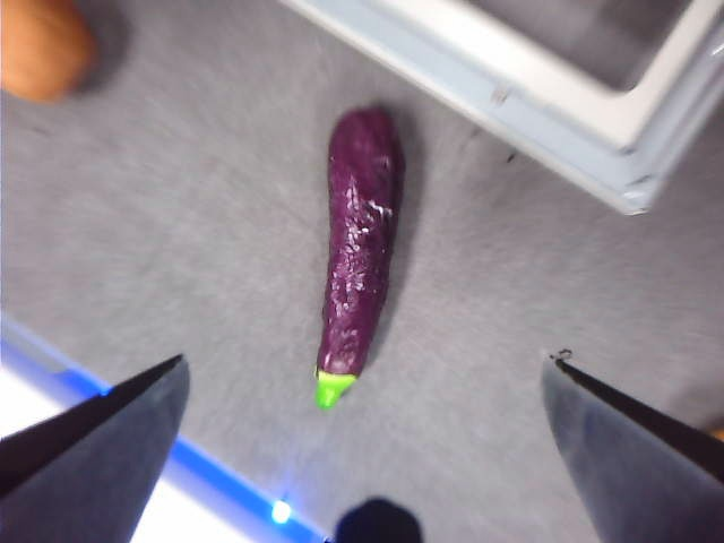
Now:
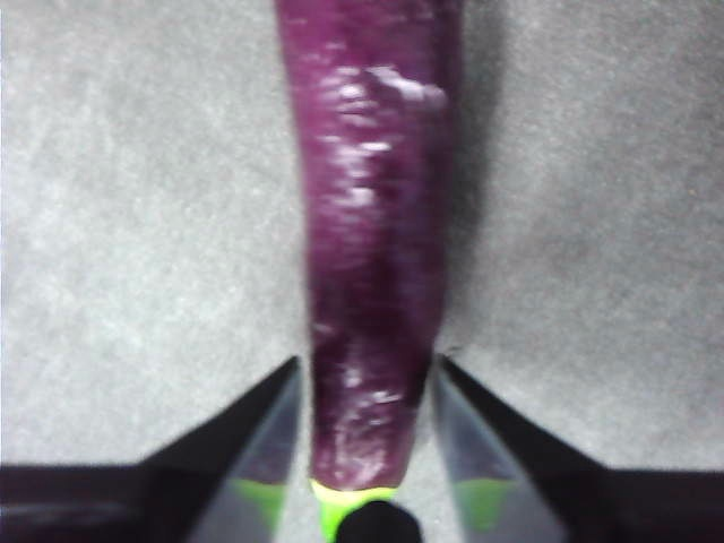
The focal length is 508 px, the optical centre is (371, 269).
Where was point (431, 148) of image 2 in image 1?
[383, 231]
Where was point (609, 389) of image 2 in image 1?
[453, 343]
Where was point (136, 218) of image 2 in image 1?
[232, 234]
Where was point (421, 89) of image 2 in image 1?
[381, 209]
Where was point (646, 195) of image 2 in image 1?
[477, 256]
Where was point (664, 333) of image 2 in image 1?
[480, 319]
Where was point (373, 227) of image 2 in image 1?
[356, 259]
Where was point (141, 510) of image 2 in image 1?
on the gripper
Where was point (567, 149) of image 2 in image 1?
[445, 232]
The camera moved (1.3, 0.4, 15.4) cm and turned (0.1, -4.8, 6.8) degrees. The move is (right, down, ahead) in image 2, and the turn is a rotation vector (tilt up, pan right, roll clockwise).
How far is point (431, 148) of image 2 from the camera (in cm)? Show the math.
In image 1: (383, 231)
Lens distortion: small
Without the rotation = (383, 231) rotated by (-0.1, 4.8, -6.8) degrees = (421, 228)
Parallax in y = 228 - 148 = 80 px
Pixels from centre = 228 - 269 = -41 px
Depth = (focal length * move down - pixels from centre * move ahead) / parallax = (508 * 0.4 - (-41) * 15.4) / 80 = (203.2 - (-631.4)) / 80 = 834.6 / 80 = 10.4 cm
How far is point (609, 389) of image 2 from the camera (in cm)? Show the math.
In image 1: (453, 343)
Lens distortion: small
Without the rotation = (453, 343) rotated by (-0.1, 4.8, -6.8) degrees = (506, 332)
Parallax in x = 506 - 609 = -103 px
Pixels from centre = 506 - 371 = 135 px
Depth = (focal length * move right - pixels from centre * move ahead) / parallax = (508 * 1.3 - 135 * 15.4) / (-103) = (660.4 - 2079) / (-103) = -1418.6 / (-103) = 13.8 cm
